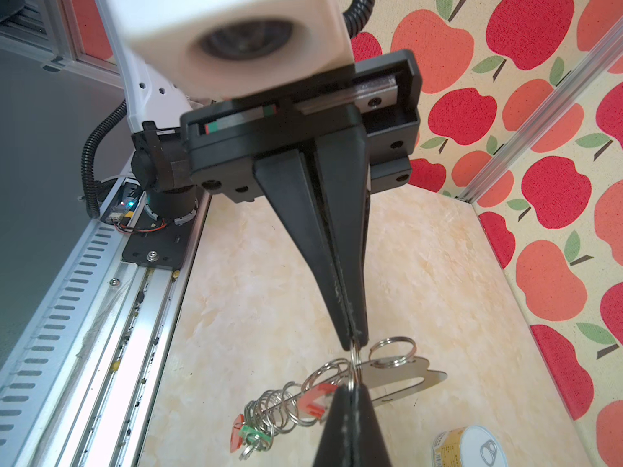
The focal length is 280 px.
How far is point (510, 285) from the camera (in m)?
0.754
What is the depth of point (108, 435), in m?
0.280
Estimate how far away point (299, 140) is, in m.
0.112
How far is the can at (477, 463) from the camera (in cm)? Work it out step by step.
Physical span ≈ 9.5 cm
Edge pixels: (432, 463), (507, 463)
Span in pixels = 507 - 432 = 75 px
Depth = focal length · physical span / span in pixels = 280 · 9.5 / 75 = 35.5 cm
